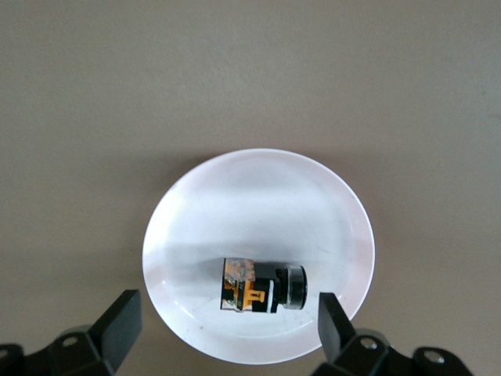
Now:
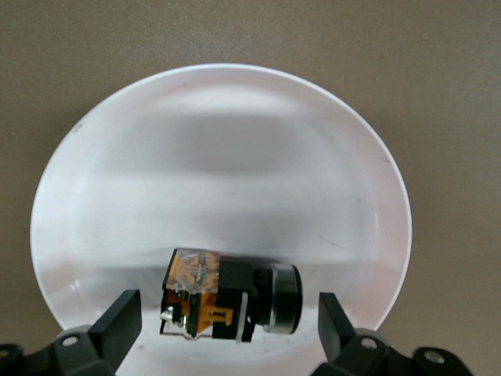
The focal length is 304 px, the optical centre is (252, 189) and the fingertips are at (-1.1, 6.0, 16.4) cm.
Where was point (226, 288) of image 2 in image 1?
[260, 278]
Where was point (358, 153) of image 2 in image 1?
[336, 193]
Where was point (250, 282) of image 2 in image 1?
[274, 275]
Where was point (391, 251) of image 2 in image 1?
[362, 256]
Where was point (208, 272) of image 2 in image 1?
[248, 270]
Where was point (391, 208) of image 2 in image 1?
[359, 227]
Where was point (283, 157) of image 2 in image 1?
[290, 196]
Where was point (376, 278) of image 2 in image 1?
[354, 274]
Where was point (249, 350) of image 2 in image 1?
[275, 319]
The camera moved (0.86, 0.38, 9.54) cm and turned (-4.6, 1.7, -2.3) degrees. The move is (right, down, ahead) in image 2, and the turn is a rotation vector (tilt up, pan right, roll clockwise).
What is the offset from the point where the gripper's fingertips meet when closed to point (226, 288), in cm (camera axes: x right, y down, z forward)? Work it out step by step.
Same point in image 1: (260, 278)
Lens distortion: small
Corrected for the turn = (260, 278) rotated by (4.6, -1.7, 2.3) degrees = (248, 252)
Disparity in y = 252 - 288 = -36 px
Pixels from centre = 252 - 189 = 63 px
Depth = (focal length * move down - pixels from centre * move ahead) / disparity = (304 * 0.38 - 63 * 9.54) / (-36) = (115.52 - 601.02) / (-36) = -485.5 / (-36) = 13.5 cm
Right of the camera = (x - centre x) * depth / focal length = (226 - 252) * 13.5 / 304 = -1.2 cm
Down from the camera = (y - centre y) * depth / focal length = (288 - 189) * 13.5 / 304 = 4.4 cm
Offset = (right, down, depth) - fingertips = (-1.2, 4.4, 13.5) - (-1.1, 6.0, 16.4) = (-0.1, -1.6, -2.9) cm
Between the fingers? no
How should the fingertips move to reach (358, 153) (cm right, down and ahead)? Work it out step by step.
Same point in image 1: (336, 193)
Lens distortion: small
Corrected for the turn = (336, 193) rotated by (4.6, -1.7, 2.3) degrees = (327, 172)
Disparity in x = 327 - 358 = -31 px
Pixels from centre = 327 - 252 = 75 px
Depth = (focal length * move right - pixels from centre * move ahead) / disparity = (304 * 0.86 - 75 * 9.54) / (-31) = (261.44 - 715.5) / (-31) = -454.06 / (-31) = 14.6 cm
Right of the camera = (x - centre x) * depth / focal length = (358 - 252) * 14.6 / 304 = 5.1 cm
Down from the camera = (y - centre y) * depth / focal length = (153 - 189) * 14.6 / 304 = -1.7 cm
Offset = (right, down, depth) - fingertips = (5.1, -1.7, 14.6) - (-1.1, 6.0, 16.4) = (6.2, -7.7, -1.8) cm
Between the fingers? no
